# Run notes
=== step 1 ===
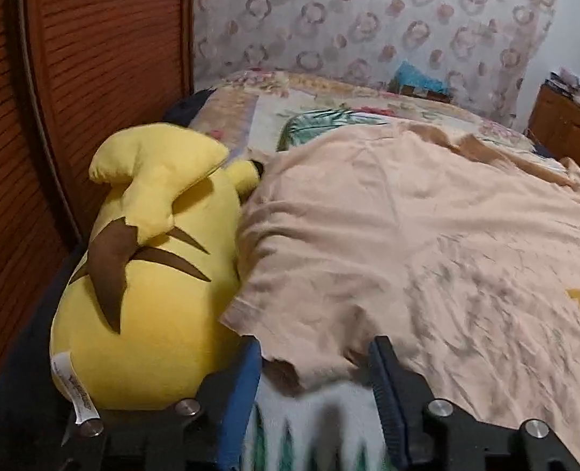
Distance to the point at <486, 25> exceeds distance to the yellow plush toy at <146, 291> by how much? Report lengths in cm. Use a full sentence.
The distance from the camera to the point at <486, 25> exceeds that to the yellow plush toy at <146, 291> by 122.5cm.

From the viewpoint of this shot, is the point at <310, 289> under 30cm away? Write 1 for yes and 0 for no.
1

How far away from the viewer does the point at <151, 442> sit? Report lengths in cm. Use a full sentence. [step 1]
Along the camera's viewing axis, the point at <151, 442> is 6.1cm out.

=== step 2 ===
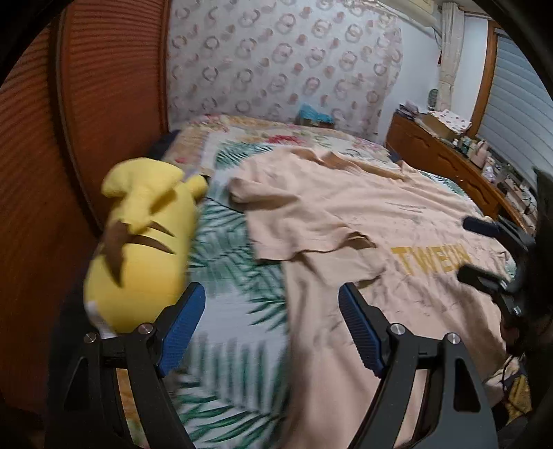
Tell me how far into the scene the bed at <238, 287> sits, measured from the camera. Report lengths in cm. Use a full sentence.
In this image, the depth of the bed at <238, 287> is roughly 18.3cm.

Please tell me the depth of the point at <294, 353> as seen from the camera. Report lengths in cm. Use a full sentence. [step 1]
Along the camera's viewing axis, the point at <294, 353> is 14.9cm out.

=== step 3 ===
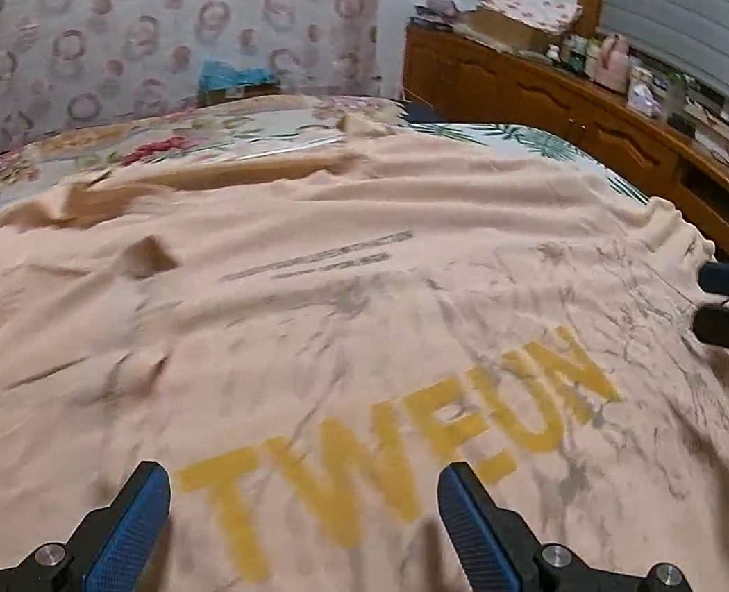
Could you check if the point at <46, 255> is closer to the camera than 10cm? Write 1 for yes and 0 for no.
0

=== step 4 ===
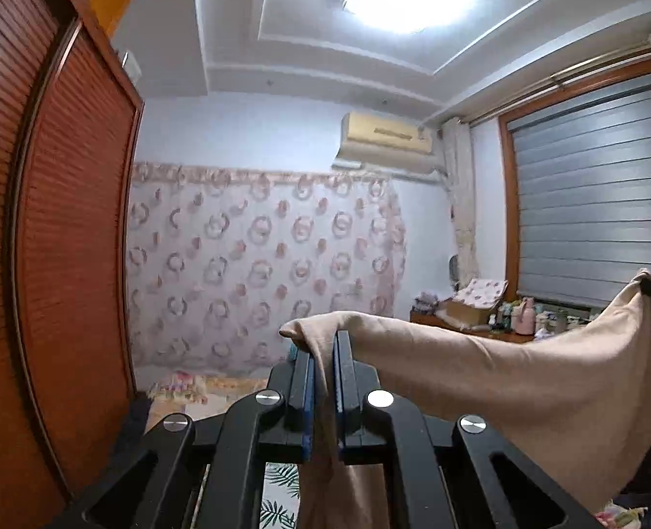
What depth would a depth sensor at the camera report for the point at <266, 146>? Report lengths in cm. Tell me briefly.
The camera is separated from the point at <266, 146> by 217.5cm.

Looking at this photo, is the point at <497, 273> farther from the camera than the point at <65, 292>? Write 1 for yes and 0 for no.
1

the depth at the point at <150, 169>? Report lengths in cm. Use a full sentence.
Relative to the camera, the point at <150, 169> sits at a depth of 191.0cm.

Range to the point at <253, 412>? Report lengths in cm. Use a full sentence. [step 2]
Relative to the camera, the point at <253, 412> sits at a depth of 11.0cm.

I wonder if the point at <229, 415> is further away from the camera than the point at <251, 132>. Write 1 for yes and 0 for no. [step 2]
0

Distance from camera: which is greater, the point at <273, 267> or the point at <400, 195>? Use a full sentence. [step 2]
Given the point at <273, 267> and the point at <400, 195>, the farther one from the lens is the point at <400, 195>.

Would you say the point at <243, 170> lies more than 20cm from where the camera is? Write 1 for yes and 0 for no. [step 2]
1

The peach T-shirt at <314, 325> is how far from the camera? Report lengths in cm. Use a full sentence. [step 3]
Along the camera's viewing axis, the peach T-shirt at <314, 325> is 18.2cm out.

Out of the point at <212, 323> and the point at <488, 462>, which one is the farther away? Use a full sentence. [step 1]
Given the point at <212, 323> and the point at <488, 462>, the farther one from the lens is the point at <212, 323>.

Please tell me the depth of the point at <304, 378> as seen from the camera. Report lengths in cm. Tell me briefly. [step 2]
The point at <304, 378> sits 13.0cm from the camera.

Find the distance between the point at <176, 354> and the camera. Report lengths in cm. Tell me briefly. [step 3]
The point at <176, 354> sits 16.1cm from the camera.

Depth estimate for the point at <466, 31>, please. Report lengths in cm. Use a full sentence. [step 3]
Seen from the camera, the point at <466, 31> lies at a depth of 164.5cm.

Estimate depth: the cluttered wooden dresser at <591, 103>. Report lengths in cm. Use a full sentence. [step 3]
Seen from the camera, the cluttered wooden dresser at <591, 103> lies at a depth of 122.9cm.

